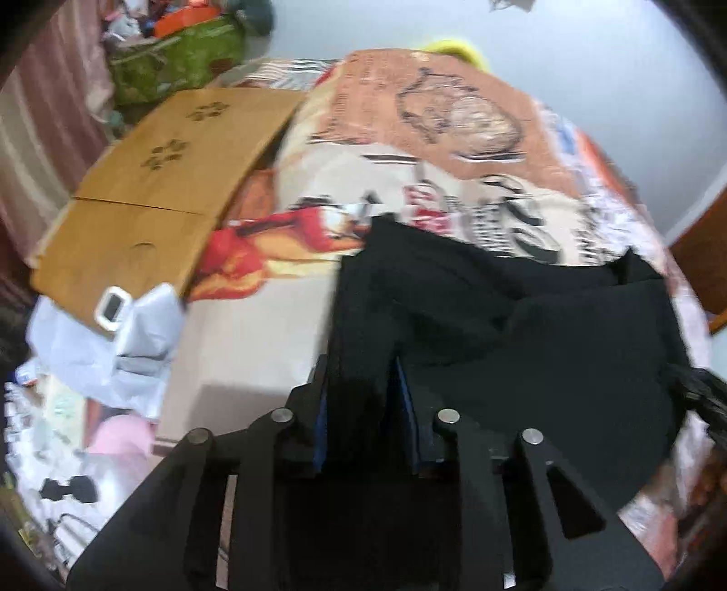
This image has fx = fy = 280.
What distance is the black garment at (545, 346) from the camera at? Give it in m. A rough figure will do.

About 0.14 m.

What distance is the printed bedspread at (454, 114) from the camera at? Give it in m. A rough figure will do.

About 0.38 m.

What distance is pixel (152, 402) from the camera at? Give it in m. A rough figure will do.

About 0.18 m.

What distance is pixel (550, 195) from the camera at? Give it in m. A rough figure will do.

About 0.28 m.

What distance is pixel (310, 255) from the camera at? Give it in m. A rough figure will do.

About 0.19 m.

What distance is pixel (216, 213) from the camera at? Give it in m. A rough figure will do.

About 0.28 m.

